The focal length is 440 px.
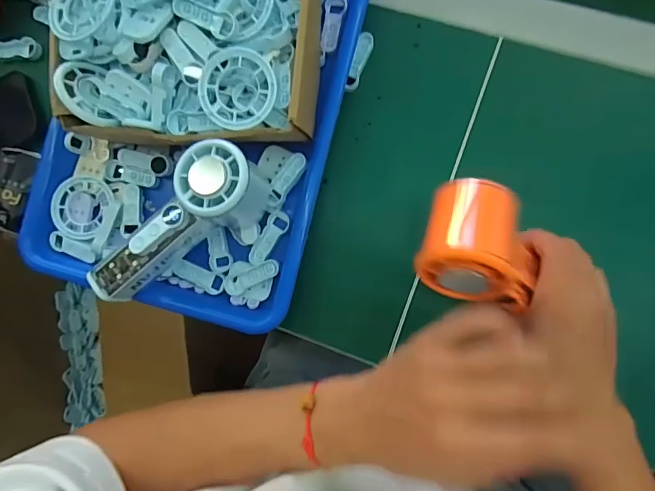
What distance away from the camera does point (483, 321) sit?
232 mm

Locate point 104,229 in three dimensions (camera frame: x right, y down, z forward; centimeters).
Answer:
(-19.4, -1.4, 38.9)

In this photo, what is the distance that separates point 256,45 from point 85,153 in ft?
0.65

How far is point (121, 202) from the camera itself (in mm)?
397

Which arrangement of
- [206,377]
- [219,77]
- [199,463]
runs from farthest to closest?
[206,377], [219,77], [199,463]

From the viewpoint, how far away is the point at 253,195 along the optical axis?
366 millimetres

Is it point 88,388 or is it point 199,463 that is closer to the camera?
point 199,463

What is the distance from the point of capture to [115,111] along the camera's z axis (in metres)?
0.34

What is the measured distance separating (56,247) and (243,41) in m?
0.25

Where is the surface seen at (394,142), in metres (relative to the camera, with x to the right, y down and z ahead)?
(0.058, -0.089, 0.379)

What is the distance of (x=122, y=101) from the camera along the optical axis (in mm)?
339

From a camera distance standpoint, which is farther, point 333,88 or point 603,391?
point 333,88

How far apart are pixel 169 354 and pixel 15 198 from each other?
0.25m

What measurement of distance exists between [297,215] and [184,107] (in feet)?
0.40

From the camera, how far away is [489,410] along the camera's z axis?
210mm

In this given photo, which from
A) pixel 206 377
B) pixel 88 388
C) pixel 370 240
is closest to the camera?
pixel 370 240

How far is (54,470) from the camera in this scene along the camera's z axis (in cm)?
24.5

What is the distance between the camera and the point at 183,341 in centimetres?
56.8

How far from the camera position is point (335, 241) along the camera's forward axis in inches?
16.05

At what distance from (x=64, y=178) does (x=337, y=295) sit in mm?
272

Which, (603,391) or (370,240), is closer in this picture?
(603,391)

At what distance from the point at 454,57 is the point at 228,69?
18.8cm

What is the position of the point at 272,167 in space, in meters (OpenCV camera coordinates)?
(-0.047, -0.068, 0.388)
